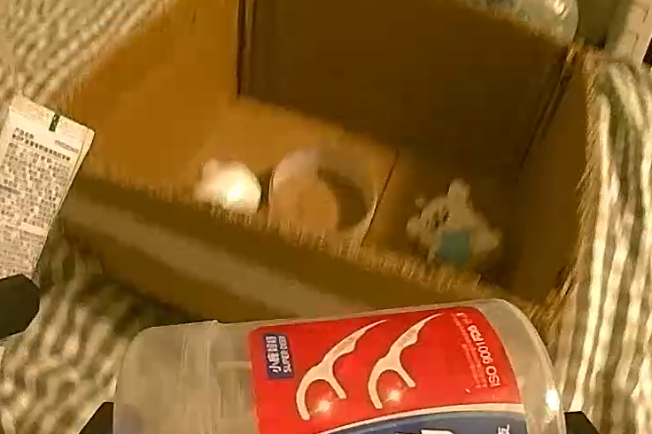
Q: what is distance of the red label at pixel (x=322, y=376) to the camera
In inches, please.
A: 3.8 in
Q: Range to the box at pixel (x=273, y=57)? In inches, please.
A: 17.4 in
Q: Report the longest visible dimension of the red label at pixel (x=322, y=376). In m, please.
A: 0.047 m
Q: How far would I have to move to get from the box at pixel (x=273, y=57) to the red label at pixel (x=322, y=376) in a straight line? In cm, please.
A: 40.1 cm
